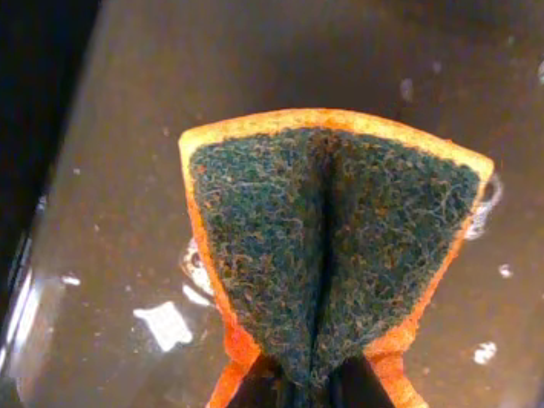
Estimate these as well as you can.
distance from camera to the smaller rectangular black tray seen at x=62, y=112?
148 mm
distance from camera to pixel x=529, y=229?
148 mm
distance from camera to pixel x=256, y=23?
144 mm
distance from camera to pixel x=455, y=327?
154 mm
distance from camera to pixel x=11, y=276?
154 mm
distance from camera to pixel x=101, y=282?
157 mm
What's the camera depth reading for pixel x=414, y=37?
143 mm
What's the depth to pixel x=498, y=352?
154 mm
